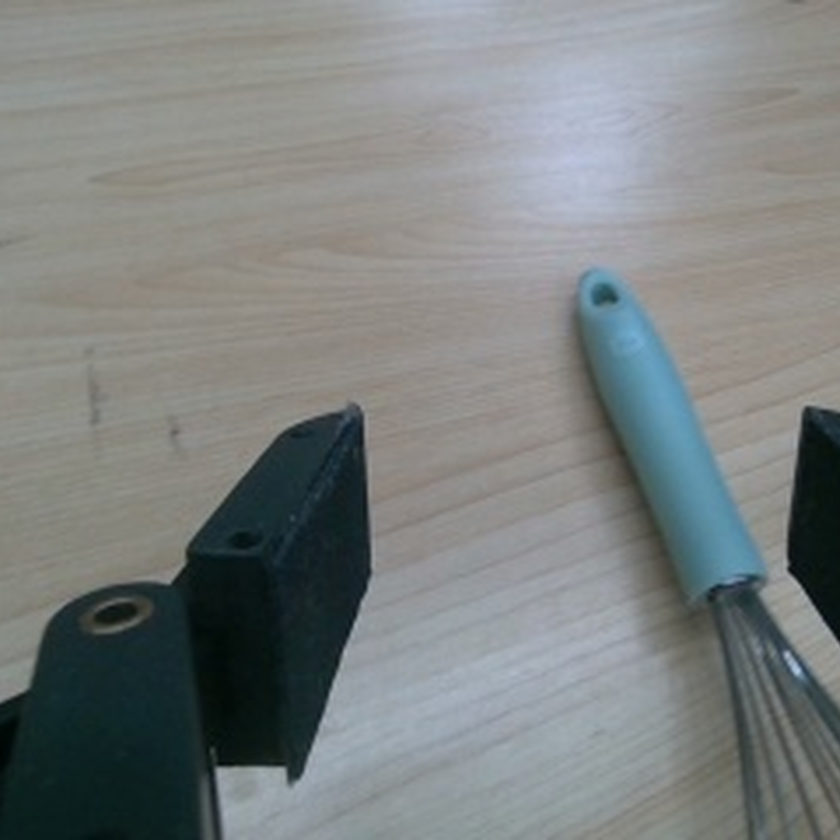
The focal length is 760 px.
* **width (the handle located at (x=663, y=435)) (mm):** 24
